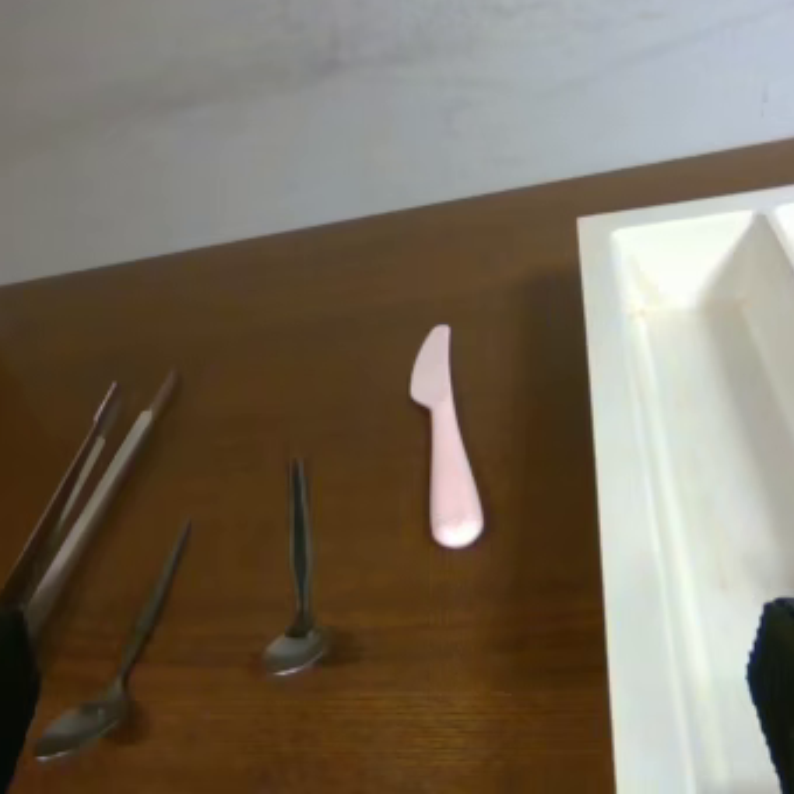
The pale plastic knife: still ahead of the fingertips after they advance 400 millimetres in the direction they face?

no

Would you say the pale plastic knife is left or right of the gripper?

right

